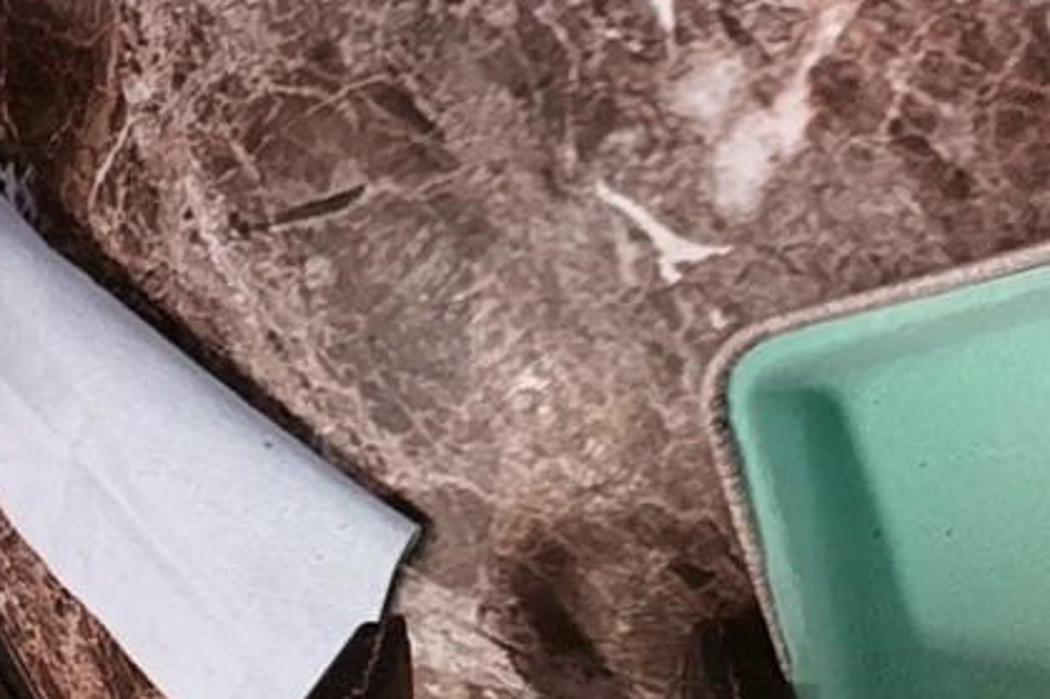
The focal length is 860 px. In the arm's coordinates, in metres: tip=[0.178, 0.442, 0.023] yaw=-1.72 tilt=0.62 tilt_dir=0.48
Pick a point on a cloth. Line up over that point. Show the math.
Cloth: pixel (231, 559)
Going straight down, the gripper lands at: (579, 628)
Gap right in the image ≈ -0.057 m
Gap up in the image ≈ 0.002 m
Image right, in the arm's axes = (cos(yaw), sin(yaw)) = (cos(-1.72), sin(-1.72)) = (-0.149, -0.989)
Image up, in the arm's axes = (-sin(yaw), cos(yaw)) = (0.989, -0.149)
Move = gap right × image right + gap up × image up = -0.057 × (-0.149, -0.989) + 0.002 × (0.989, -0.149) = (0.010, 0.056) m
Target = tip + move = (0.178, 0.442) + (0.010, 0.056) = (0.188, 0.498) m
Length of the move = √(0.010² + 0.056²) = 0.057 m
Lined up already (within 0.02 m)? 0.057 ≥ 0.02, so no
